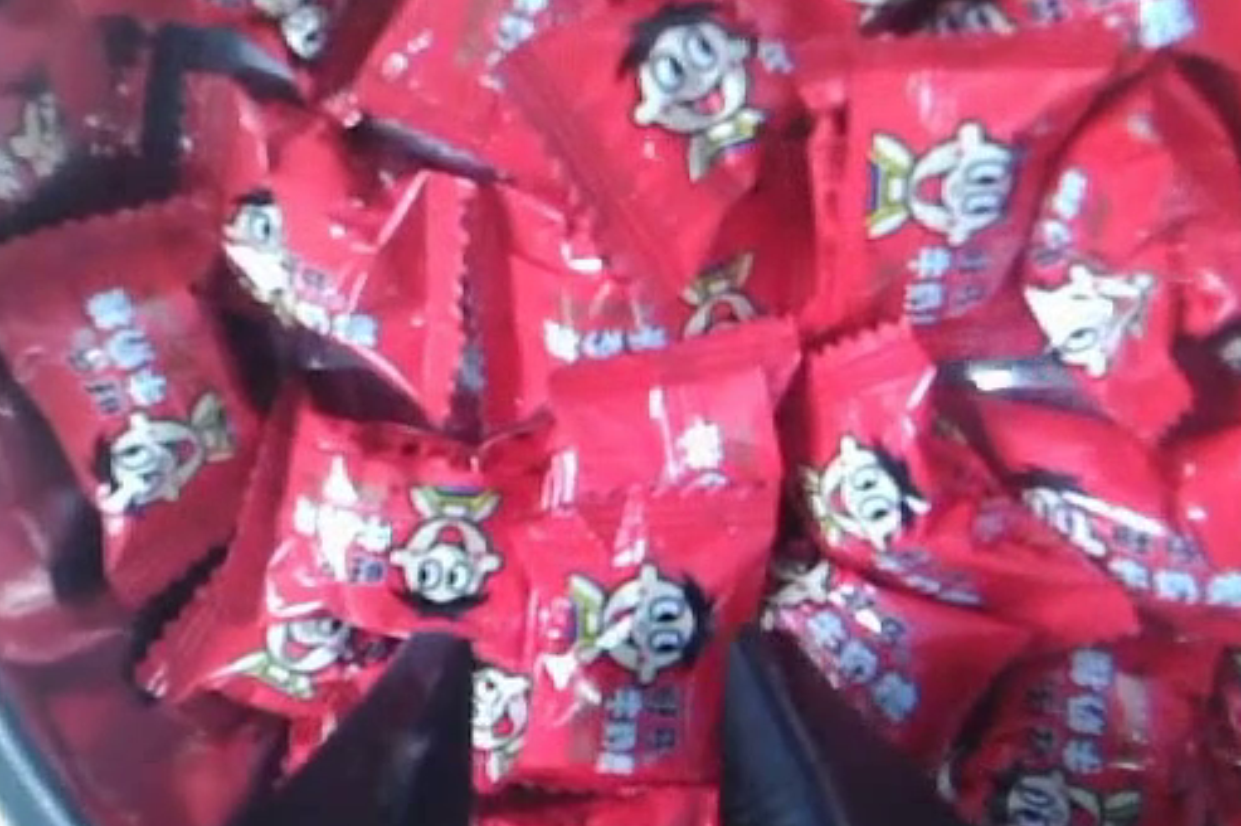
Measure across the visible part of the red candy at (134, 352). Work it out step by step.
Physical size: about 4.1 cm
Edges: (69, 224), (226, 532)
Size in pixels = sqrt((226 - 69)^2 + (532 - 224)^2) = 346 px
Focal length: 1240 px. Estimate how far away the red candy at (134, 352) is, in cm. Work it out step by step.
Distance = focal length * physical size / size in pixels = 1240 * 4.1 / 346 = 14.7 cm
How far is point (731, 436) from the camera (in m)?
0.13
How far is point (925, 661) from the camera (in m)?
0.14
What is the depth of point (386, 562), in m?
0.15
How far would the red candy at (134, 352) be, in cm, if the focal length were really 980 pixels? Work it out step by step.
Distance = focal length * physical size / size in pixels = 980 * 4.1 / 346 = 11.6 cm
